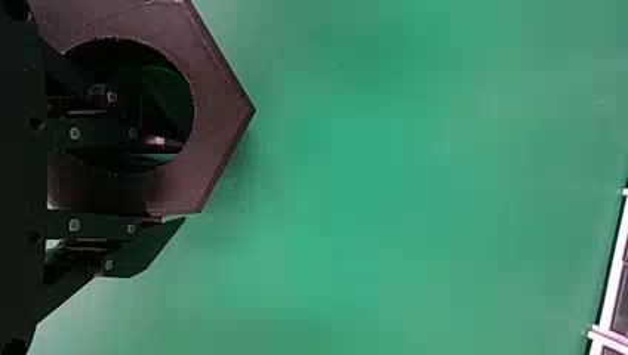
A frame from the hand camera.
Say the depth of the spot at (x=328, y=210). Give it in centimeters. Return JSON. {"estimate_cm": 29.3}
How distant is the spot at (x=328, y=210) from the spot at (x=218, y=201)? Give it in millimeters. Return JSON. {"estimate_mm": 97}
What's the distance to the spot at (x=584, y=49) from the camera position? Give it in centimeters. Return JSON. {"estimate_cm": 33.4}
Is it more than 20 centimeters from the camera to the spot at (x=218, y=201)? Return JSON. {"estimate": true}
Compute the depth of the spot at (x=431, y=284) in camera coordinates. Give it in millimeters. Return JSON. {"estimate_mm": 316}
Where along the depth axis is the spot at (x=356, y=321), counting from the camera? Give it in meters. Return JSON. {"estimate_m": 0.303}
